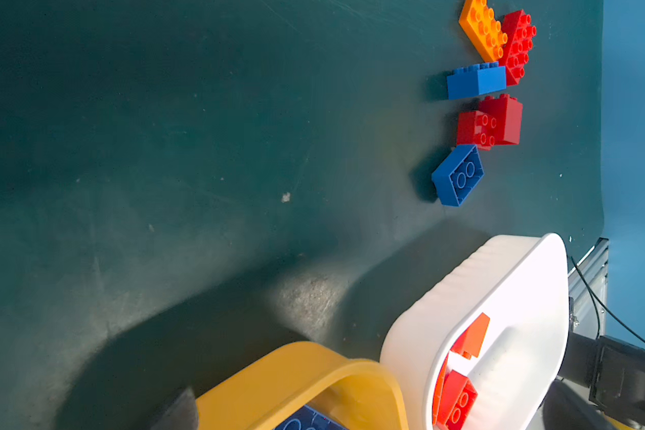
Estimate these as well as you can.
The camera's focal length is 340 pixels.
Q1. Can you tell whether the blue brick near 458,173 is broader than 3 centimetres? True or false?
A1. True.

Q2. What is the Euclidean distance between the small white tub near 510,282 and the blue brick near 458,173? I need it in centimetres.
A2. Around 9.6 centimetres.

